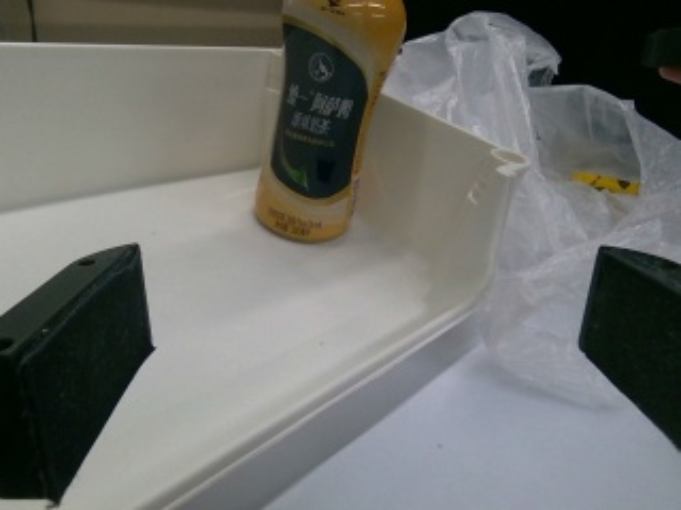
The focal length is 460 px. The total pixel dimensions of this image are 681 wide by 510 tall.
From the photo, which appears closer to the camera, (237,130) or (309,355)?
(309,355)

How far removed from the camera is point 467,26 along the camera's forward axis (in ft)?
1.142

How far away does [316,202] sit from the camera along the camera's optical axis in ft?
0.852

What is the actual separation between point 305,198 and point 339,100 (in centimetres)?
5.7

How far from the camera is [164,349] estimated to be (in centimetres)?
18.9

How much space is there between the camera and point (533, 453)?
0.610 ft

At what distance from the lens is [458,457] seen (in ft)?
0.584

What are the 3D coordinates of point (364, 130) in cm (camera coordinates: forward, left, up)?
(25.1, -1.3, 6.7)

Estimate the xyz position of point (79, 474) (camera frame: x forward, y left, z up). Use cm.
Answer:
(14.3, 8.4, -7.1)

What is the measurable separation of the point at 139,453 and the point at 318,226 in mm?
152

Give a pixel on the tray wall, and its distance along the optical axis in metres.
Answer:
(462, 213), 0.238 metres

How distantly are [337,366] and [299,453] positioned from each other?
1.74 inches

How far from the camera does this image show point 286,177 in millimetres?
255

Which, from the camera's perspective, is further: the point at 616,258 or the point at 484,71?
the point at 484,71

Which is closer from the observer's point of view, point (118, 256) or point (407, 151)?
point (118, 256)

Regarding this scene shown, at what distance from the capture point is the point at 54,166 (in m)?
0.239

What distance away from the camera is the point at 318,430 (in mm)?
175

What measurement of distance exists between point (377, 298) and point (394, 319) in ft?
0.054

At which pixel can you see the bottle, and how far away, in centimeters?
[324, 105], 23.1 centimeters
